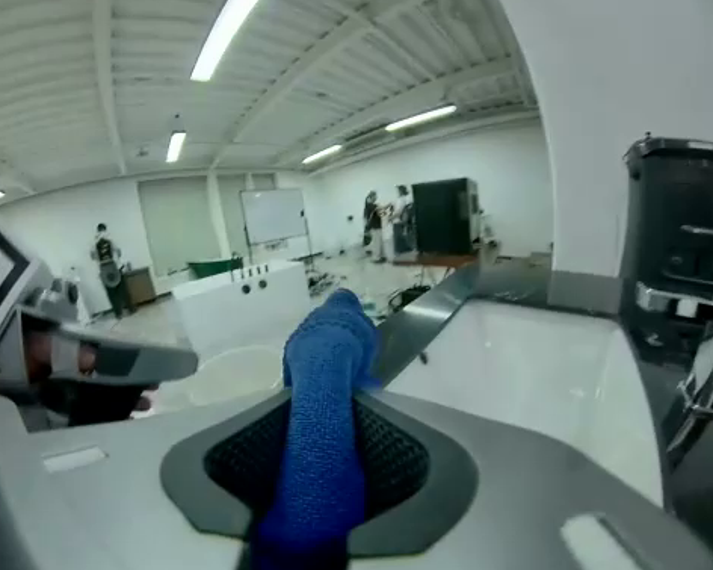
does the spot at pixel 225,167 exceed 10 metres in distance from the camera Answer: no
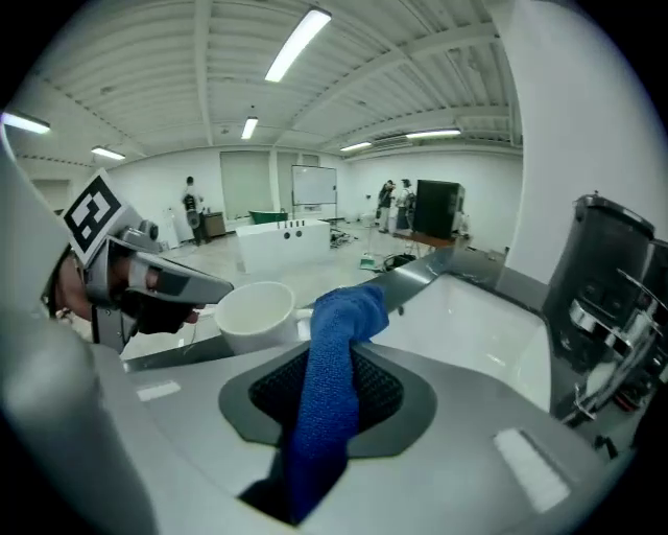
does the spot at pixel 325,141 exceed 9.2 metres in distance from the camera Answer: no
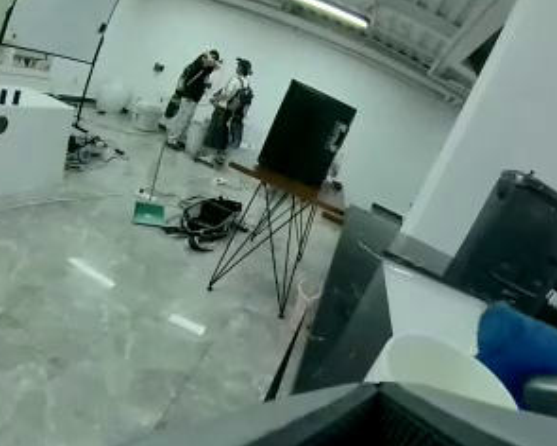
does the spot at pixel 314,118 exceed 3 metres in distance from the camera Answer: no
